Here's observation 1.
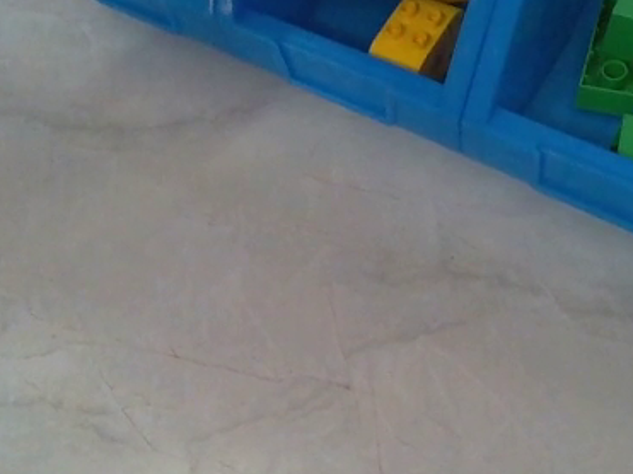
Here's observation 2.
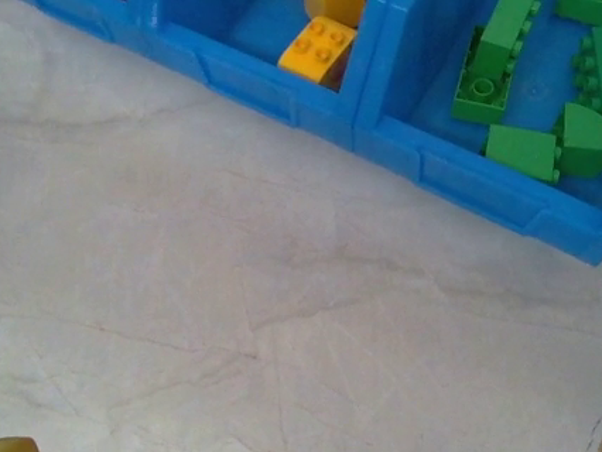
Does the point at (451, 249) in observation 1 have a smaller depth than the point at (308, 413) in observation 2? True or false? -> False.
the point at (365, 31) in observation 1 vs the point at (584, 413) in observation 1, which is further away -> The point at (365, 31) in observation 1.
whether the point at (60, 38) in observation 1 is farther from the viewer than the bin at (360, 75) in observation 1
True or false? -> True.
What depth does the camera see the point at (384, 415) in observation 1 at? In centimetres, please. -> 32.8 centimetres.
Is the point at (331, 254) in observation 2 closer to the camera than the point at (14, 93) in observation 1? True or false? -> True.
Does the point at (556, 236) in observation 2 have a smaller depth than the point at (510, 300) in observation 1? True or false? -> True.
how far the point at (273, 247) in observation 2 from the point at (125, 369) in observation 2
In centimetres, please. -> 11.4 centimetres.
